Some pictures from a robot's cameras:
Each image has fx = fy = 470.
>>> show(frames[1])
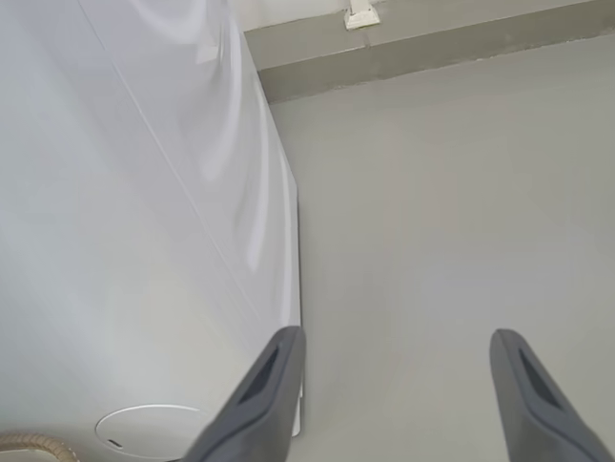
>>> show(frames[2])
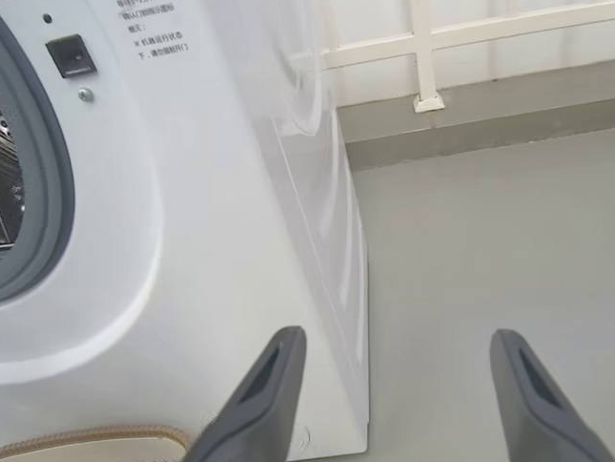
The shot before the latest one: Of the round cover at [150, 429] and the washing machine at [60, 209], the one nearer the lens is the washing machine.
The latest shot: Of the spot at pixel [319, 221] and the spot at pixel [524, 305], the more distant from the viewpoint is the spot at pixel [524, 305].
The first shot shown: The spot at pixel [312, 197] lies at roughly 0.729 m from the camera.
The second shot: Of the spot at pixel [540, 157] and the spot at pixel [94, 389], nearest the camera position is the spot at pixel [94, 389].
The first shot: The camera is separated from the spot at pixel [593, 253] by 0.500 m.
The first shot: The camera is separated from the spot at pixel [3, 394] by 0.367 m.
